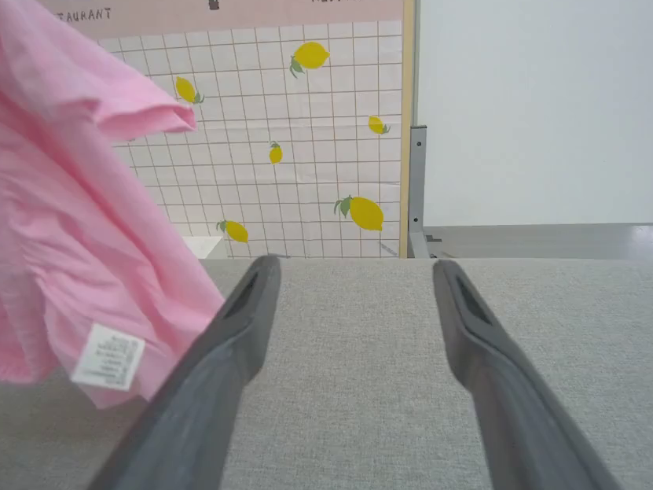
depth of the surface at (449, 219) Looking through the camera, the surface at (449, 219) is about 43.1in away.
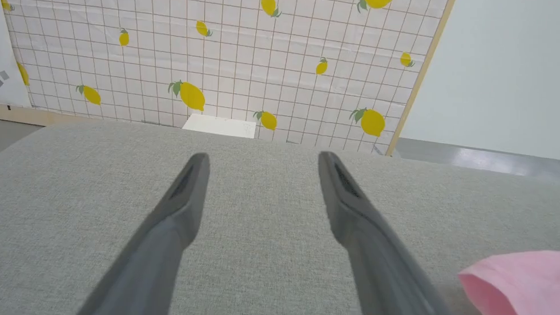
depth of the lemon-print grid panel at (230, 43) Looking through the camera, the lemon-print grid panel at (230, 43) is about 30.8in away.
